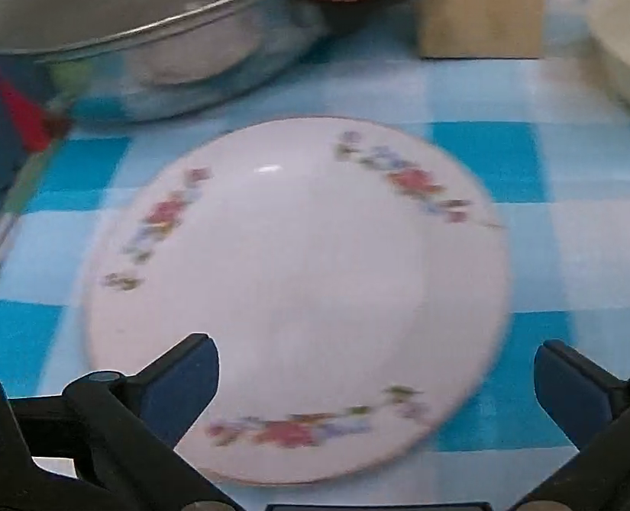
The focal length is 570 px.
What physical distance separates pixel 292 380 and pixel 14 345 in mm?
137

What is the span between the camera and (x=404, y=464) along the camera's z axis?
0.607ft

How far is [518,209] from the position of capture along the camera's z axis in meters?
0.240

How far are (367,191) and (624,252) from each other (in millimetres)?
116

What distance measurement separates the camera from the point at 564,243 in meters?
0.226

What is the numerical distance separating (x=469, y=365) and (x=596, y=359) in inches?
2.10

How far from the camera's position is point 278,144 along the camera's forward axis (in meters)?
0.269

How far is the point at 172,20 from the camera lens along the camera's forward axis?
0.745ft

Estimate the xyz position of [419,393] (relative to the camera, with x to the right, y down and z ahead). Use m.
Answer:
(0.034, 0.047, 0.186)

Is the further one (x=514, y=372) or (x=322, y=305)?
(x=322, y=305)

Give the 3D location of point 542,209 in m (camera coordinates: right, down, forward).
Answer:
(0.100, -0.020, 0.238)

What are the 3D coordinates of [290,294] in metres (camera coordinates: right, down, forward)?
(-0.010, 0.016, 0.226)

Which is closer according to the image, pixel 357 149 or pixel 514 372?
pixel 514 372

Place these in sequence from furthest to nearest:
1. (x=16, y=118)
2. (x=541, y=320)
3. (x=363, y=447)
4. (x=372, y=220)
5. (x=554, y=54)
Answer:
1. (x=16, y=118)
2. (x=554, y=54)
3. (x=372, y=220)
4. (x=541, y=320)
5. (x=363, y=447)

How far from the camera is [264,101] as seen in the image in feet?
1.015

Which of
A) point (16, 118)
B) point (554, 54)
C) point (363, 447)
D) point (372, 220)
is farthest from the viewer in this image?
point (16, 118)

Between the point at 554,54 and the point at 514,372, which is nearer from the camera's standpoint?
the point at 514,372

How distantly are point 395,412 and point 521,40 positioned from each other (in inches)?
8.80

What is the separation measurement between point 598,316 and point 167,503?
19.0 cm

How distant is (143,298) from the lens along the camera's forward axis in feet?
0.757

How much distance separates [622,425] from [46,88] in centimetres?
29.8

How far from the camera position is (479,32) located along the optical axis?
292 mm

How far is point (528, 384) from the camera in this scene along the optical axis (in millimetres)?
194
